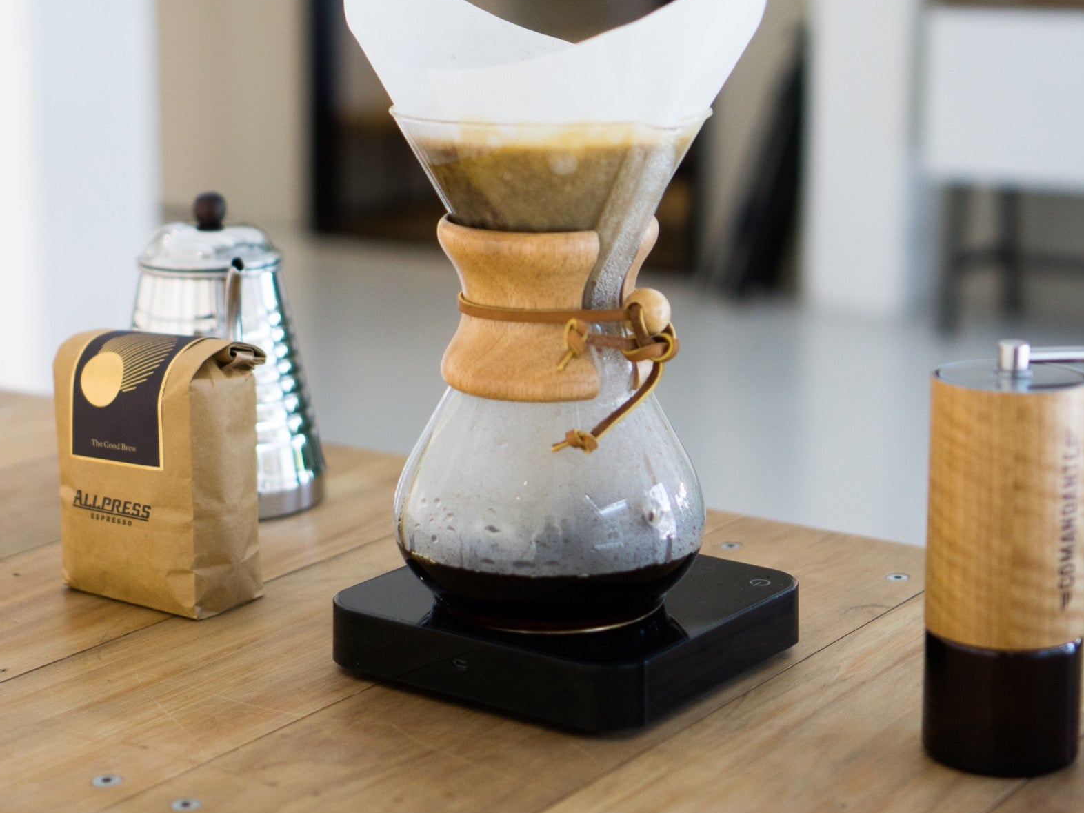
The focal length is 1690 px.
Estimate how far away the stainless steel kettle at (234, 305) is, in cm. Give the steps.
Edges: (150, 240), (321, 499)
Real span ≈ 22.4 cm
Apparent span = sqrt((321 - 150)^2 + (499 - 240)^2) = 310 px
Depth = focal length * real span / apparent span = 1690 * 22.4 / 310 = 122.1 cm
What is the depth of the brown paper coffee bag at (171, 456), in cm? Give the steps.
Edges: (160, 334), (160, 610)
Real span ≈ 16.7 cm
Apparent span = 610 - 334 = 276 px
Depth = focal length * real span / apparent span = 1690 * 16.7 / 276 = 102.3 cm
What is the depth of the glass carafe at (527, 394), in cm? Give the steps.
Edges: (553, 124), (547, 631)
Real span ≈ 26.3 cm
Apparent span = sqrt((553 - 547)^2 + (631 - 124)^2) = 507 px
Depth = focal length * real span / apparent span = 1690 * 26.3 / 507 = 87.7 cm
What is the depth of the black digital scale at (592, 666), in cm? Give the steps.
Edges: (332, 657), (797, 640)
Real span ≈ 24.7 cm
Apparent span = sqrt((797 - 332)^2 + (657 - 640)^2) = 465 px
Depth = focal length * real span / apparent span = 1690 * 24.7 / 465 = 89.8 cm
